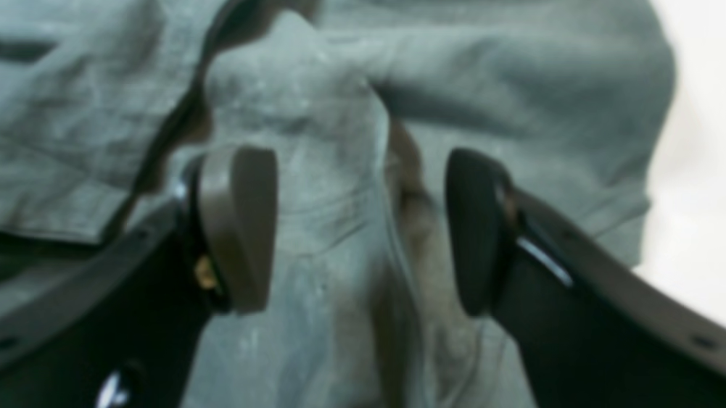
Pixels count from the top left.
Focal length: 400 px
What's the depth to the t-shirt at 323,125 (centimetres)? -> about 15.3 centimetres
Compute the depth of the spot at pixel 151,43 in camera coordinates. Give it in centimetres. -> about 17.5 centimetres
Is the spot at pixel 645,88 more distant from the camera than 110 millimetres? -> yes
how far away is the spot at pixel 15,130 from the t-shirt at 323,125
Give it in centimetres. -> about 14.1 centimetres
